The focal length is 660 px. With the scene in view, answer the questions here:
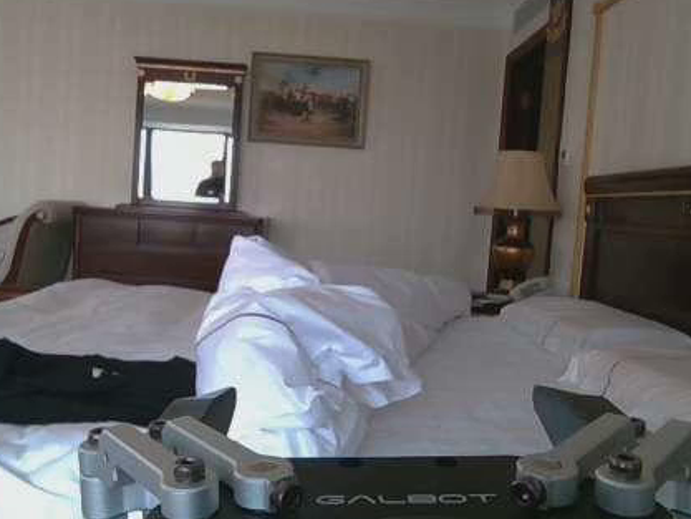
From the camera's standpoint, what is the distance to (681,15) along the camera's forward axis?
2218 millimetres

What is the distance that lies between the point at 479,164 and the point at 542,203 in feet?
4.655

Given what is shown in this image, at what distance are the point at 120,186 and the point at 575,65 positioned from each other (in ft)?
9.626

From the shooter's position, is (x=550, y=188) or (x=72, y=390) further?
(x=550, y=188)

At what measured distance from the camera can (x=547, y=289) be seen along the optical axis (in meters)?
2.947

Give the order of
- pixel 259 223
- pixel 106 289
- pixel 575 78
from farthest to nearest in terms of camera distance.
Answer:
pixel 259 223
pixel 575 78
pixel 106 289

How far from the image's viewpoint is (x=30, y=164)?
4341 millimetres

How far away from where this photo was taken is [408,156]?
175.30 inches

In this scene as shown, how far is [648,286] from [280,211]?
2680 millimetres

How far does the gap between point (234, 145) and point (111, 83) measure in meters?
0.905

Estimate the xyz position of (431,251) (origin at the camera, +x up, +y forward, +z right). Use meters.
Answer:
(0.058, 4.513, 0.590)

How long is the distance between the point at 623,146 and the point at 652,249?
546 mm

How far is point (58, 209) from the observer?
3780mm

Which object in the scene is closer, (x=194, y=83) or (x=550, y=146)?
(x=550, y=146)

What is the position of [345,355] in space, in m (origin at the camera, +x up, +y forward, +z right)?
(-0.149, 1.023, -0.001)

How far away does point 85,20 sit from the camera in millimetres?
4282

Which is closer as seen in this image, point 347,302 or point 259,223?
point 347,302

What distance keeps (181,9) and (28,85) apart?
44.26 inches

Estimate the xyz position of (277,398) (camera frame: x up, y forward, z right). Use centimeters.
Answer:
(-19.0, 89.6, -9.3)

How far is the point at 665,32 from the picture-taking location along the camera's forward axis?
2325mm

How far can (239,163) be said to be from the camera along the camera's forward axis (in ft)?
14.442

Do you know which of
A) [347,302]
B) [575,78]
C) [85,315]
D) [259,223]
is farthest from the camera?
[259,223]

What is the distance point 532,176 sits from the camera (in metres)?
3.136
